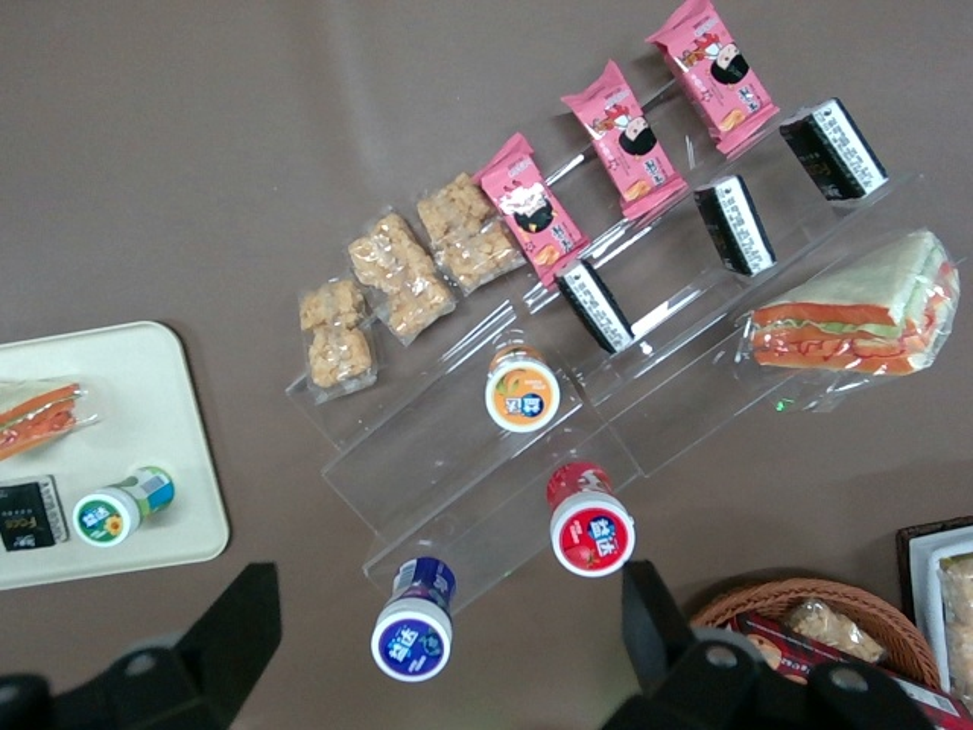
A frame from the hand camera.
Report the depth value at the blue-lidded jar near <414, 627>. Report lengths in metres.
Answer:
Approximately 0.397 metres.
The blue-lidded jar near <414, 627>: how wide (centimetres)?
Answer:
Approximately 4.8 centimetres.
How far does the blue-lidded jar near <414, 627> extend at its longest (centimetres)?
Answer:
Approximately 9.3 centimetres.
